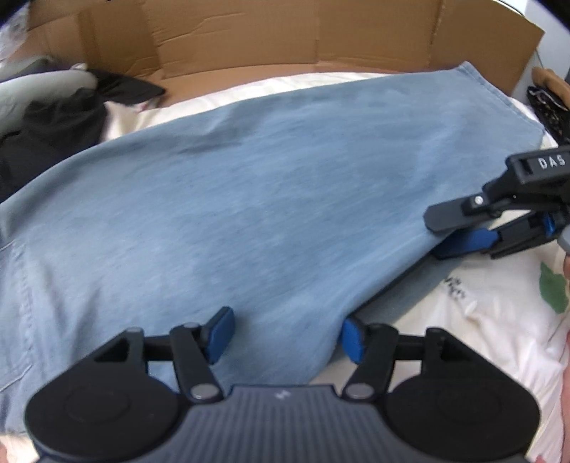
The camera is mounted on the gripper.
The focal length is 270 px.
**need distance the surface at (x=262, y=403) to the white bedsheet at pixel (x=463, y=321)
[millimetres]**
Approximately 181 mm.

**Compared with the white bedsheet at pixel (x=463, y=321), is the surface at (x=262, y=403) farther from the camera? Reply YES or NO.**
NO.

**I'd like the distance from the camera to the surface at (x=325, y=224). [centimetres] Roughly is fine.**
Approximately 20 cm.

